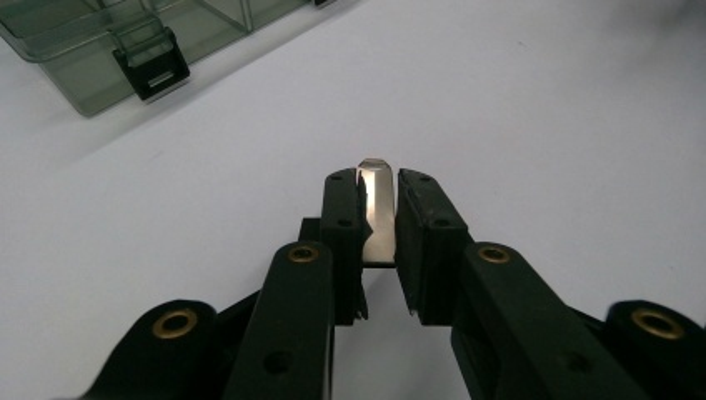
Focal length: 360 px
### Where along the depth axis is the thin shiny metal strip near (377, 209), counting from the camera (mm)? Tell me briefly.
Close to 101 millimetres.

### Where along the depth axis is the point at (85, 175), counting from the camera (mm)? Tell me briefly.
Close to 149 millimetres.

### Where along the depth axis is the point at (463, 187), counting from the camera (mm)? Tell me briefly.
Close to 151 millimetres.

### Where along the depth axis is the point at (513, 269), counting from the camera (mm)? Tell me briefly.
Close to 68 millimetres.

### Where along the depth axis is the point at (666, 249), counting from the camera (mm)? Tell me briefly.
Close to 138 millimetres.

